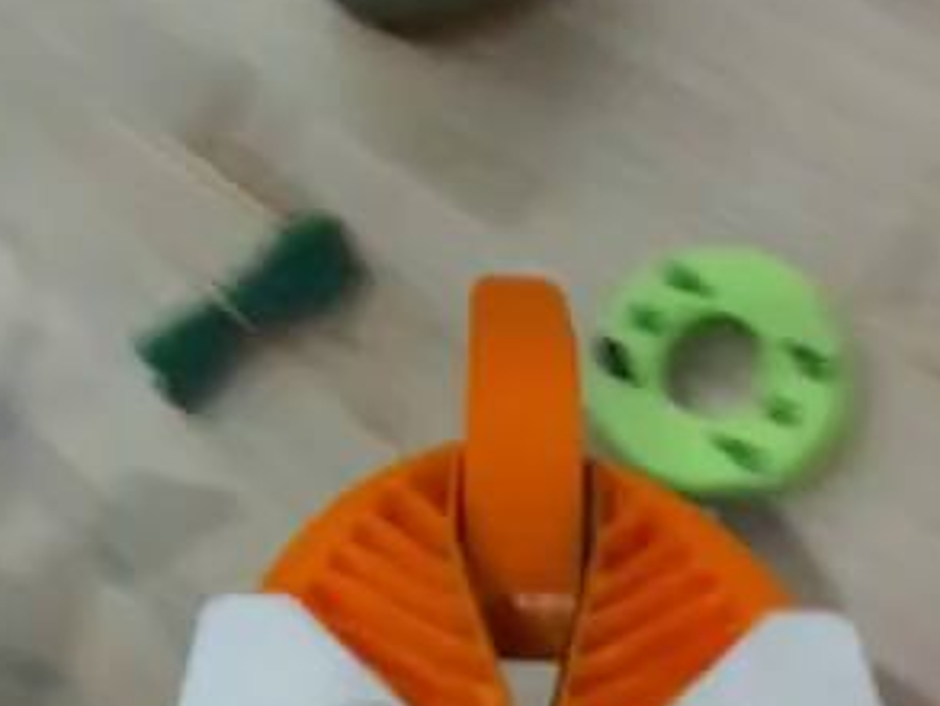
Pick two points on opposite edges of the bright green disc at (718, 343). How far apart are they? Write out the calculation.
Real size ≈ 8.9 cm
Edge pixels: (718, 248), (718, 495)
Apparent size = 495 - 248 = 247 px
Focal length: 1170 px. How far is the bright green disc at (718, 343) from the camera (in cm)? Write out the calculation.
Distance from the camera = focal length · real size / apparent size = 1170 · 8.9 / 247 = 42.2 cm
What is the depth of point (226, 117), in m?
0.523
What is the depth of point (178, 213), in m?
0.516
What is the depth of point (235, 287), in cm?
46.3
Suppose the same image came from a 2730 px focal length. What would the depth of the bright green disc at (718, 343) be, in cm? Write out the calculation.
Distance from the camera = focal length · real size / apparent size = 2730 · 8.9 / 247 = 98.4 cm
